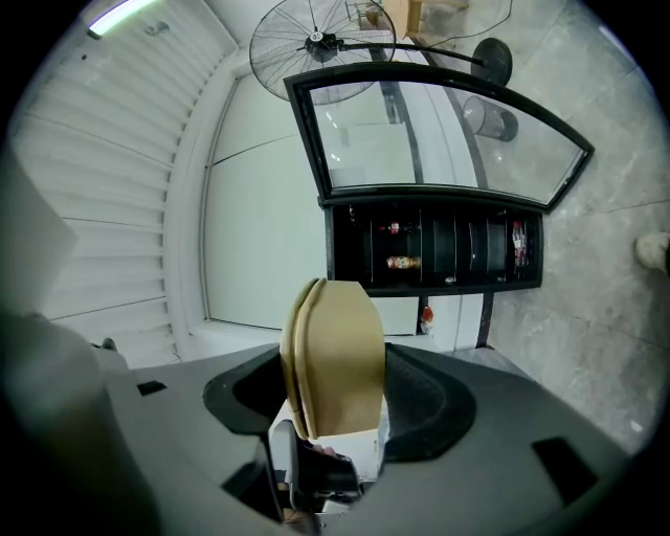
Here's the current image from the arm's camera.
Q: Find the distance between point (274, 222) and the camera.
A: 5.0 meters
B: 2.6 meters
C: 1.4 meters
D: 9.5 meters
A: C
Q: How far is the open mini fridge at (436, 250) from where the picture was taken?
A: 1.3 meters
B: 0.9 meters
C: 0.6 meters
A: B
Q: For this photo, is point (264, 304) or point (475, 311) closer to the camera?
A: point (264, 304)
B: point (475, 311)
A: B
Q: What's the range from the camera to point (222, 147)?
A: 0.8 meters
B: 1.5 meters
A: B
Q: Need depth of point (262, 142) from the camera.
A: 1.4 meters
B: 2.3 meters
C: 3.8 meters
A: A
